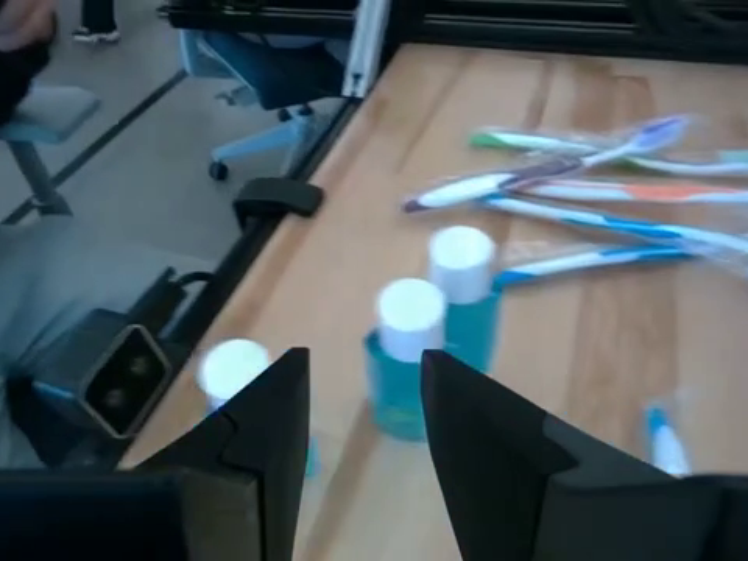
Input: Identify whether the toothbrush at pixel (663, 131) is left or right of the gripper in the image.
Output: Right.
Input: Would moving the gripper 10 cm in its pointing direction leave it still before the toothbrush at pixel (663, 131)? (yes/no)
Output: Yes.
